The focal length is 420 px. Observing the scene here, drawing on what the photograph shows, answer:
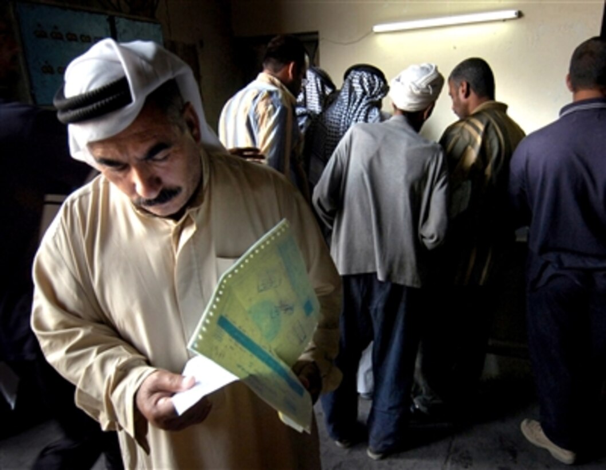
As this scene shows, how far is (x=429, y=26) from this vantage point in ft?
13.6

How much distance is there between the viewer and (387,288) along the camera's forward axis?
6.02 ft

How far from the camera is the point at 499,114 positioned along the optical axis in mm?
1982

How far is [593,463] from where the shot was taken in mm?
1922

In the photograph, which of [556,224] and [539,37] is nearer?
[556,224]

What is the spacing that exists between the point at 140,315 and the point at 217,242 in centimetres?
21

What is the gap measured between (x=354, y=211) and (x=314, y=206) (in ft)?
0.70

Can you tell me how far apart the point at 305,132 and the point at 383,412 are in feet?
5.80

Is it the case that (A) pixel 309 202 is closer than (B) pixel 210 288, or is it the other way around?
(B) pixel 210 288

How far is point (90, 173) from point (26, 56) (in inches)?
63.1

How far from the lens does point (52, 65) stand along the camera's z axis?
2.62 m

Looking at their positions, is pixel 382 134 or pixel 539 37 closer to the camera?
pixel 382 134

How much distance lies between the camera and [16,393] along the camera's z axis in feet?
5.42

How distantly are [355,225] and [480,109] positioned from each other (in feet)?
2.81

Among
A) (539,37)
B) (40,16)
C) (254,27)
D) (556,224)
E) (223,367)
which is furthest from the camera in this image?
(254,27)

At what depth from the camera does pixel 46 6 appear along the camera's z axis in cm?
256

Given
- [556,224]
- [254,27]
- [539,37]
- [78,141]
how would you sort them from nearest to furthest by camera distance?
1. [78,141]
2. [556,224]
3. [539,37]
4. [254,27]

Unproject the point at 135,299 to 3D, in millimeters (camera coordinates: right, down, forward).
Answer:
(-328, 126, 821)

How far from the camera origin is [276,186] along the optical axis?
3.12 ft

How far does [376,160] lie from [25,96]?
2.16 m

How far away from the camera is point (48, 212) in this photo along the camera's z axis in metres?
1.42

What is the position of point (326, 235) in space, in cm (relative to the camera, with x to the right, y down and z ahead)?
(14, 1, 247)

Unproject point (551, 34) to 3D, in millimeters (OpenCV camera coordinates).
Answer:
(2266, -1828, 3824)
